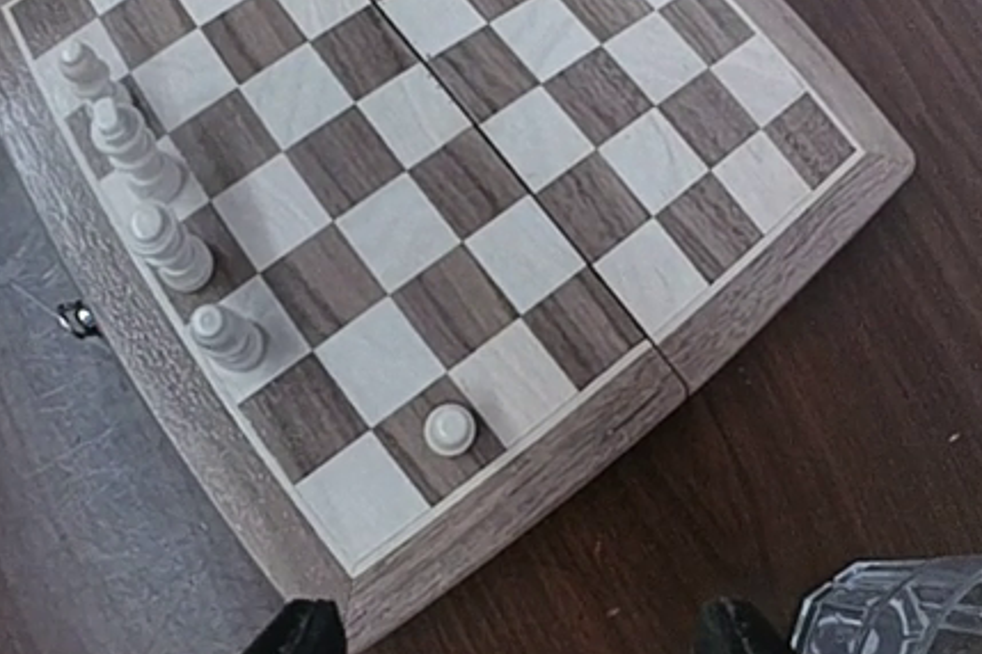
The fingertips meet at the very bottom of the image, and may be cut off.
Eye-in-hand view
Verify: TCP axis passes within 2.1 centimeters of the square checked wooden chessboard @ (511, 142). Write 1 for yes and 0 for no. 1
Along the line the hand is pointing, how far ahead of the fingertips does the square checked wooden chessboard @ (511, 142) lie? Something like 19.1 centimeters.
